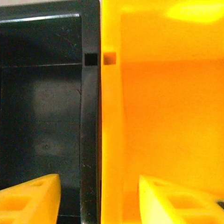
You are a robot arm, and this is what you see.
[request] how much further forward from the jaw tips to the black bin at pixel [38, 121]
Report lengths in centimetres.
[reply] Estimated 8.9cm.
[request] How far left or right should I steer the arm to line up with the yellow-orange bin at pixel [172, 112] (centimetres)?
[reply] 6.5cm to the right.
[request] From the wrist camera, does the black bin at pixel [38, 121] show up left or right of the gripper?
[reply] From what I can see, left.
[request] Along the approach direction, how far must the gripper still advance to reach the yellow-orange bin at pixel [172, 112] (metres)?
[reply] Approx. 0.076m.
